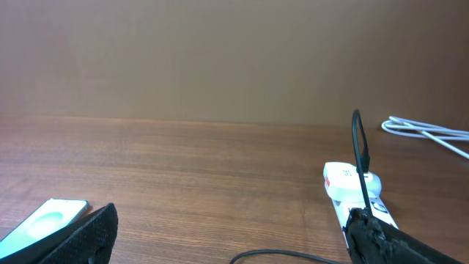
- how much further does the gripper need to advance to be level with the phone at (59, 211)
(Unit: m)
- About 0.184 meters.
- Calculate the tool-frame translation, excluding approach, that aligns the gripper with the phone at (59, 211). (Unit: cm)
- Shift 24.7 centimeters to the left and 17.2 centimeters down.
